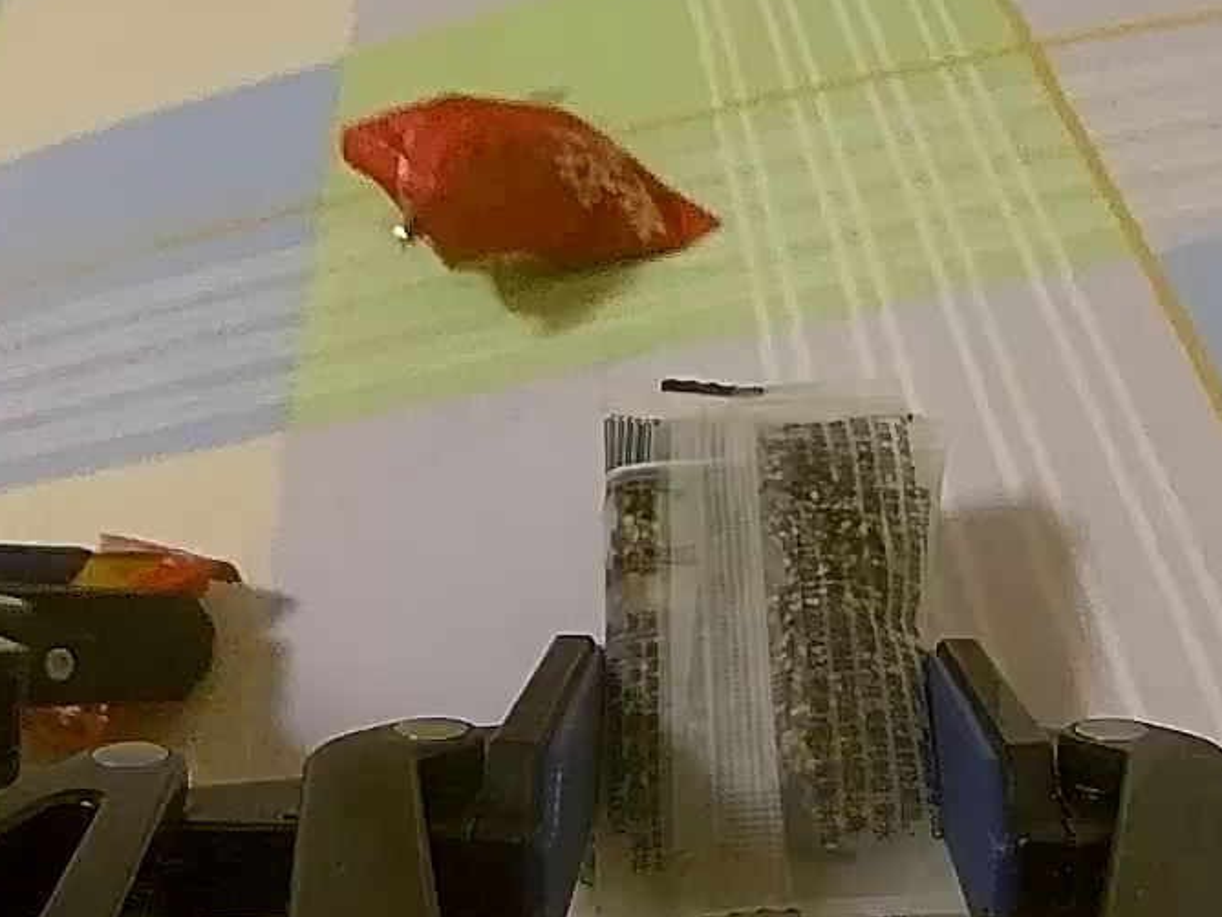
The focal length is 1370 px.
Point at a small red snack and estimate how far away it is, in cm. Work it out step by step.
Pixel: (489, 178)
Edge pixels: (527, 260), (530, 102)
Apparent size = sqrt((530 - 527)^2 + (260 - 102)^2) = 158 px
Real size: about 3.2 cm
Distance = focal length * real size / apparent size = 1370 * 3.2 / 158 = 27.7 cm
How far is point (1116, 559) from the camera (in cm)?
21.2
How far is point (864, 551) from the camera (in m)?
0.149
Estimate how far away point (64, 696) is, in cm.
17.4
